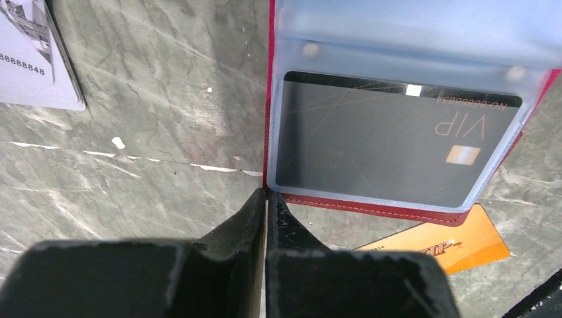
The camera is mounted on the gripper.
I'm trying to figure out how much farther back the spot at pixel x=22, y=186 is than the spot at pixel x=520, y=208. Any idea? 2.9 centimetres
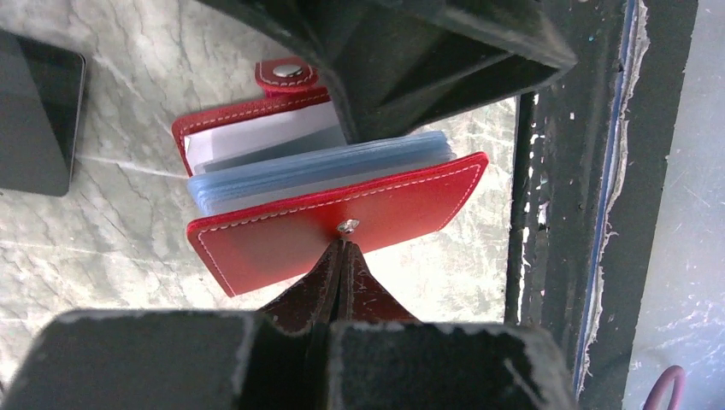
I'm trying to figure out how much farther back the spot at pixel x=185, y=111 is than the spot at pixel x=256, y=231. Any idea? 3.6 centimetres
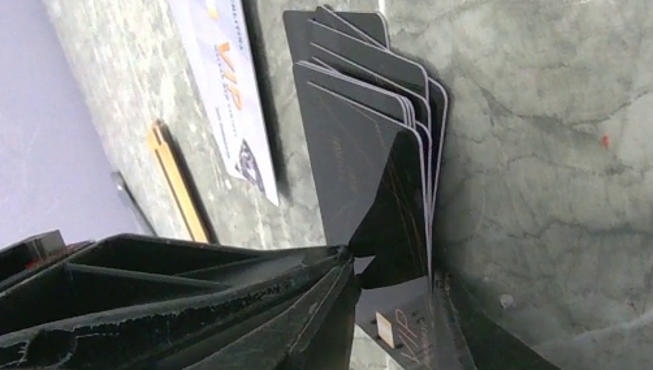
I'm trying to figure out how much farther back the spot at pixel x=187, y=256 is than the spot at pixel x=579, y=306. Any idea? 8.2 centimetres
